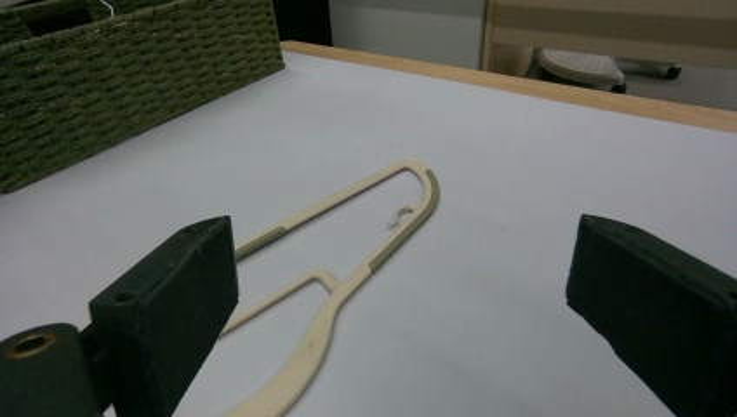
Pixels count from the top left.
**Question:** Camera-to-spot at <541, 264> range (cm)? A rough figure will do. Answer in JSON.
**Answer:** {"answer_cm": 24}

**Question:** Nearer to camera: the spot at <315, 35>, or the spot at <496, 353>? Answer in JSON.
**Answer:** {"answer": "spot at <496, 353>"}

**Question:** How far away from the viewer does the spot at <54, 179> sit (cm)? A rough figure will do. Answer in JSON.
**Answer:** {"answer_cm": 38}

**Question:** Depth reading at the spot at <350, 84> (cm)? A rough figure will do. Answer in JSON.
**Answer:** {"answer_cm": 50}

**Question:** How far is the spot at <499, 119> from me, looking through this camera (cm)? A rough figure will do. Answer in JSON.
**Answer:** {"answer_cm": 39}

